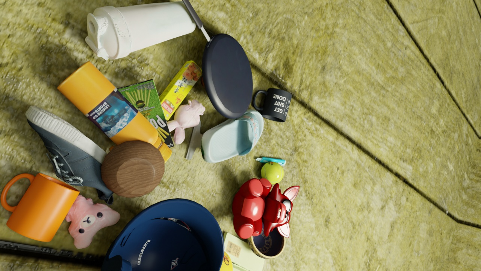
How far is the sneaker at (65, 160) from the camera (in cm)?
63.5
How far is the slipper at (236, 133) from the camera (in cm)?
86.3
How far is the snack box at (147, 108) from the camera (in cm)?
72.6
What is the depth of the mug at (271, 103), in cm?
96.0
